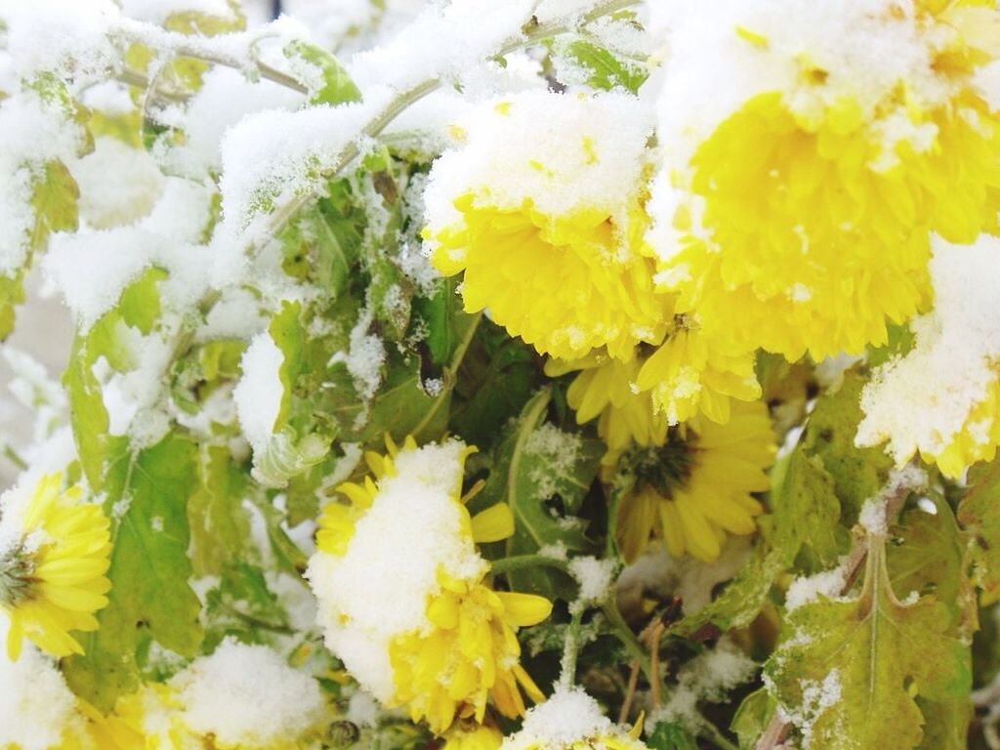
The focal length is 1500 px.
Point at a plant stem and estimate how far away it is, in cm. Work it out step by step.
Pixel: (571, 648)
Edge pixels: (565, 689), (577, 604)
Span in the image = √((577 − 565)² + (689 − 604)²) = 86 px
Actual span ≈ 1.7 cm
Distance = focal length × actual span ÷ span in the image = 1500 × 1.7 ÷ 86 = 29.7 cm
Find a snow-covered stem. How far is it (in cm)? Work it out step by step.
Pixel: (203, 51)
Edge pixels: (117, 25), (307, 89)
Span in the image = √((307 − 117)² + (89 − 25)²) = 200 px
Actual span ≈ 4.1 cm
Distance = focal length × actual span ÷ span in the image = 1500 × 4.1 ÷ 200 = 30.7 cm
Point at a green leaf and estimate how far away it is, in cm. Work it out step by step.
Pixel: (142, 569)
Edge pixels: (110, 707), (170, 435)
Span in the image = √((170 − 110)² + (707 − 435)²) = 279 px
Actual span ≈ 6.0 cm
Distance = focal length × actual span ÷ span in the image = 1500 × 6.0 ÷ 279 = 32.3 cm
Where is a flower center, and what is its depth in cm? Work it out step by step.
Pixel: (665, 463)
Edge pixels: (636, 477), (694, 447)
Span in the image = √((694 − 636)² + (477 − 447)²) = 65 px
Actual span ≈ 1.4 cm
Distance = focal length × actual span ÷ span in the image = 1500 × 1.4 ÷ 65 = 32.3 cm
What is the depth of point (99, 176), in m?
0.36
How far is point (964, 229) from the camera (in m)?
0.21
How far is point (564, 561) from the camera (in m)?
0.31
